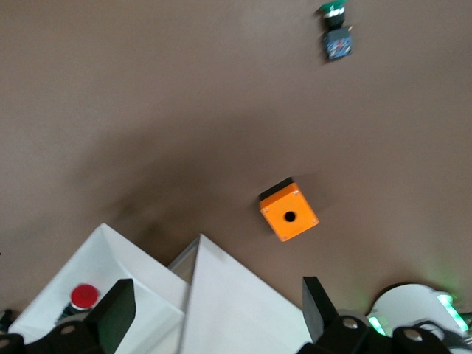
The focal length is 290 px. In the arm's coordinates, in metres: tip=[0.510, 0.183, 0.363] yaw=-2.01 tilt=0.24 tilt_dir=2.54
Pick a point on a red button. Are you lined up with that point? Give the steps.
Red button: pixel (82, 296)
Where the gripper would land: (237, 139)
Offset right in the image ≈ -0.232 m
Offset up in the image ≈ -0.203 m
Image right, in the arm's axes = (cos(yaw), sin(yaw)) = (cos(-2.01), sin(-2.01)) = (-0.425, -0.905)
Image up, in the arm's axes = (-sin(yaw), cos(yaw)) = (0.905, -0.425)
Move = offset right × image right + offset up × image up = -0.232 × (-0.425, -0.905) + (-0.203) × (0.905, -0.425) = (-0.085, 0.296) m
Target = tip + move = (0.510, 0.183) + (-0.085, 0.296) = (0.425, 0.479) m
Length of the move = √((-0.085)² + 0.296²) = 0.308 m
Lined up (within 0.02 m)? 0.308 ≥ 0.02, so no
